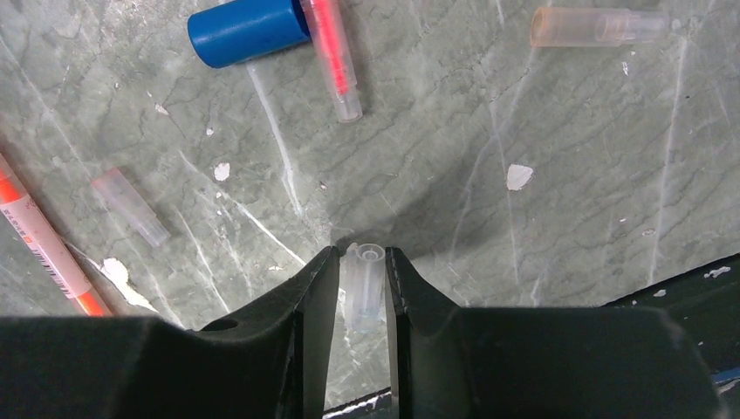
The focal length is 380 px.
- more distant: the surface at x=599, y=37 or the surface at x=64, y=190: the surface at x=64, y=190
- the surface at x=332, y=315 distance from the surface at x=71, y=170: 115 mm
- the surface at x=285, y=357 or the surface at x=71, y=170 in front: the surface at x=285, y=357
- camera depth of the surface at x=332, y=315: 144 mm
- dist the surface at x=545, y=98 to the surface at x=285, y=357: 104 mm
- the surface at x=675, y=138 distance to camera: 120 mm
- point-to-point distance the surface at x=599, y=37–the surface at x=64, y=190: 198 mm
